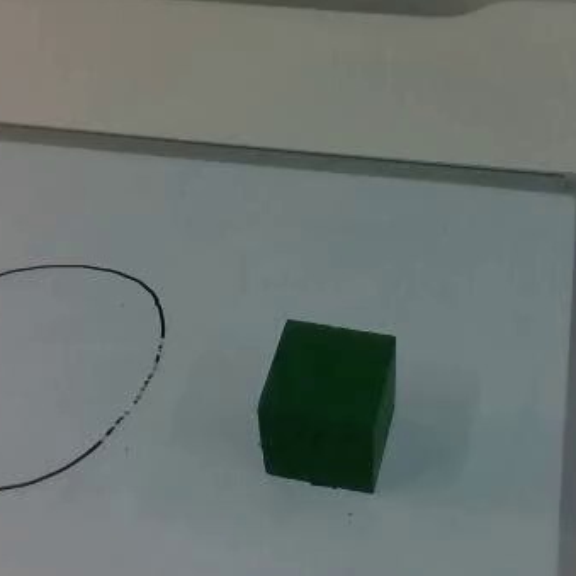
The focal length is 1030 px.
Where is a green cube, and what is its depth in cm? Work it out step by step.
Pixel: (330, 388)
Edge pixels: (314, 484), (338, 328)
Size in pixels = sqrt((338 - 314)**2 + (484 - 328)**2) = 158 px
True size ~ 6.7 cm
Depth = focal length * true size / size in pixels = 1030 * 6.7 / 158 = 43.7 cm
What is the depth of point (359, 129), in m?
0.612
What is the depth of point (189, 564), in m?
0.417
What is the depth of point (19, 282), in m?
0.529
